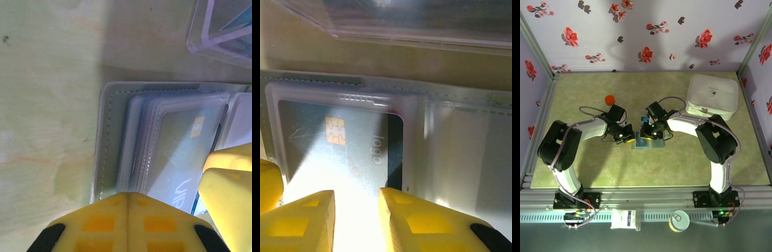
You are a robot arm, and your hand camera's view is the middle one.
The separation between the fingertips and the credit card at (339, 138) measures 24 mm.
